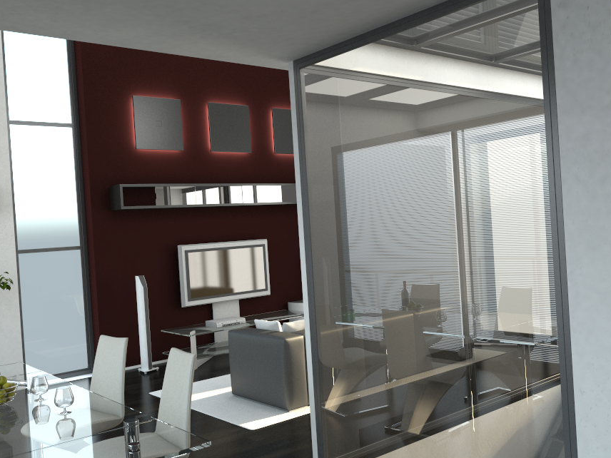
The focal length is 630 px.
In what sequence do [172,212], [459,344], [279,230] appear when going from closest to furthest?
[459,344], [172,212], [279,230]

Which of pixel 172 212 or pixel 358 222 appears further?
pixel 172 212

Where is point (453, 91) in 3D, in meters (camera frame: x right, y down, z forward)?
(0.74, -0.69, 3.19)

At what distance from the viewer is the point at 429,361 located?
338cm

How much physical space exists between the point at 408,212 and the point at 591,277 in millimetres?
1028

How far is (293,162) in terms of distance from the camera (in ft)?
31.7

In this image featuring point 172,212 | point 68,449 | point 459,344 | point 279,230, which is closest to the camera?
point 68,449

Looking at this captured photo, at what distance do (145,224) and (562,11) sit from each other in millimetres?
6216

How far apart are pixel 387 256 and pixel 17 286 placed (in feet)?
16.6

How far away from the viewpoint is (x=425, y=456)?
3436 mm

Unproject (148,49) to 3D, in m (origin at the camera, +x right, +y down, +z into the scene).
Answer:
(-0.91, -1.04, 3.64)

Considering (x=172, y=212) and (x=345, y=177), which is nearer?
(x=345, y=177)

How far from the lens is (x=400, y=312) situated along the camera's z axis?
11.5 feet

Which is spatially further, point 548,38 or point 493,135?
point 493,135

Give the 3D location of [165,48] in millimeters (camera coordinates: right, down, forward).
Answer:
(-805, -1043, 3638)

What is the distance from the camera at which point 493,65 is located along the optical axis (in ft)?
9.87

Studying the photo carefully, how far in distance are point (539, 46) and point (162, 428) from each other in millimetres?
2411

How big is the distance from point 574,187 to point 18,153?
6.41 m

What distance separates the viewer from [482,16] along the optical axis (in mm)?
3039

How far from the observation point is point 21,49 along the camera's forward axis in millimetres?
7342

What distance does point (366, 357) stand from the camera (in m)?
3.74

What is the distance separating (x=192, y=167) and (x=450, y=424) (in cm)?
598

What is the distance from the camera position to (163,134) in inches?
322
